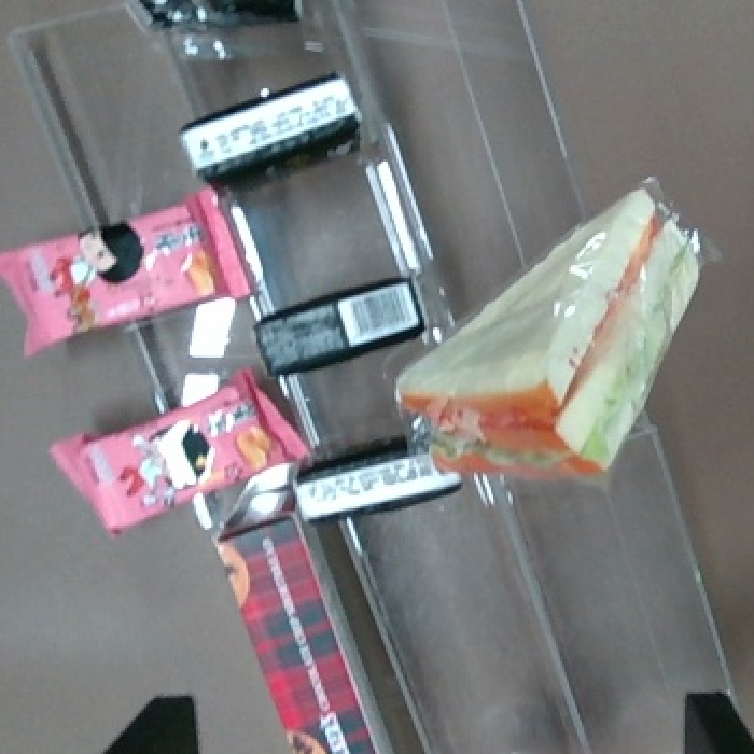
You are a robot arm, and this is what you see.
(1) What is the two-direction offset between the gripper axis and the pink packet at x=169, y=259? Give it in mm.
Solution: left 163 millimeters, then up 99 millimeters
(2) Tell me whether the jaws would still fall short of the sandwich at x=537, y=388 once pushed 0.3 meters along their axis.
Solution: no
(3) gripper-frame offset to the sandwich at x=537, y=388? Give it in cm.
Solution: right 2.1 centimeters, then up 4.8 centimeters, then forward 11.7 centimeters
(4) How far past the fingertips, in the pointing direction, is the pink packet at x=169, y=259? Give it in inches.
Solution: 11.3 inches
